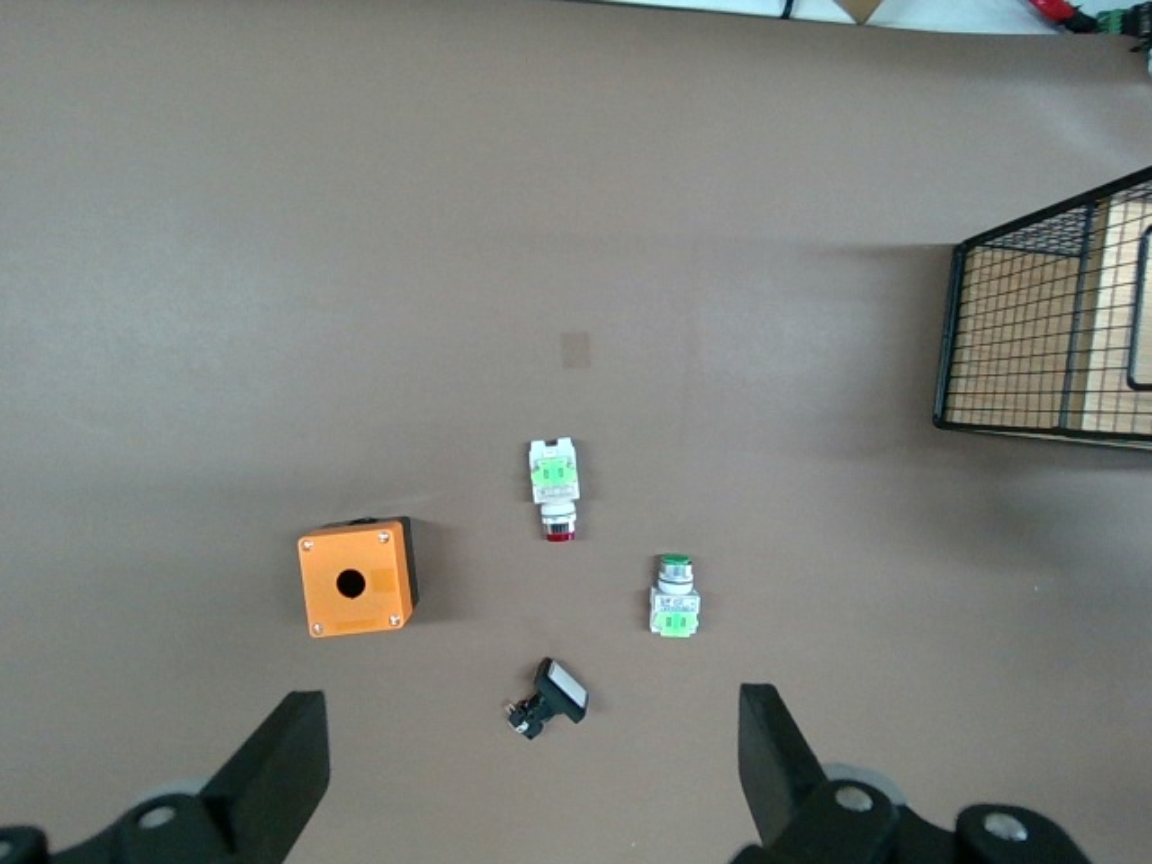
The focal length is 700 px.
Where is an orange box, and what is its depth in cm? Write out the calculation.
Pixel: (357, 571)
Edges: (303, 583), (412, 570)
Size in the image = √((412 − 303)² + (583 − 570)²) = 110 px
Physical size ≈ 8.0 cm
Depth = focal length × physical size ÷ size in the image = 700 × 8.0 ÷ 110 = 50.9 cm
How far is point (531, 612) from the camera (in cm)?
59.1
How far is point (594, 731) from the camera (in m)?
0.600
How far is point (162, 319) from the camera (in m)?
0.561
